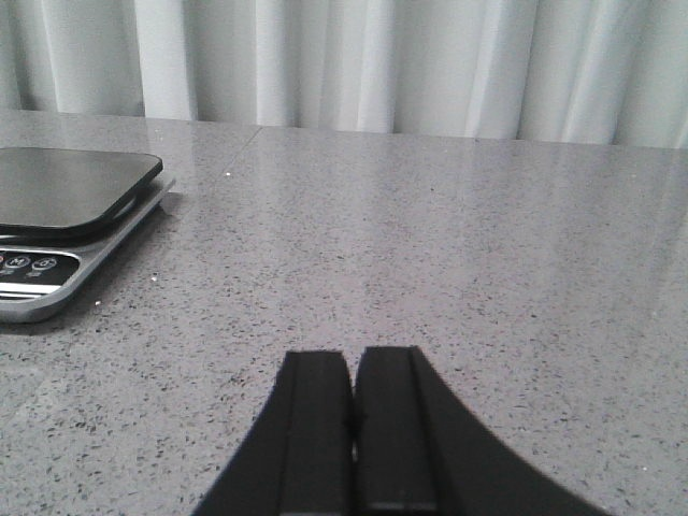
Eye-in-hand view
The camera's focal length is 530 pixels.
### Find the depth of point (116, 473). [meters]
Roughly 0.20 m from the viewpoint.

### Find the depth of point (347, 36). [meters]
Roughly 0.67 m from the viewpoint.

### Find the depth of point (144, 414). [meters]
Roughly 0.22 m from the viewpoint.

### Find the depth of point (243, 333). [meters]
Roughly 0.28 m from the viewpoint.

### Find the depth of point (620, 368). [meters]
Roughly 0.27 m from the viewpoint.

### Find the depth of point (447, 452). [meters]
Roughly 0.07 m from the viewpoint.

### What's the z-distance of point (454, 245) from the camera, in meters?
The depth is 0.39 m.

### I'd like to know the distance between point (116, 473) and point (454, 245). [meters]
Roughly 0.27 m.

